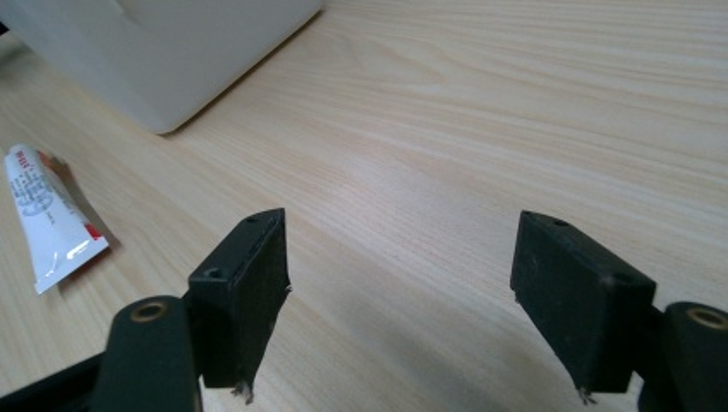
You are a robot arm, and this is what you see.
Q1. I'd like the distance from the camera to the tube seen at (48, 213).
A1. 19.1 cm

Q2. camera to the surface at (320, 294) longer than camera to the surface at (491, 47)?
A2. no

Q3. which is nearer, the surface at (253, 102) or the surface at (83, 352)
A3. the surface at (83, 352)

Q4. Tell me the distance between the surface at (253, 102) and the tube seen at (48, 213).
A4. 12.3 cm

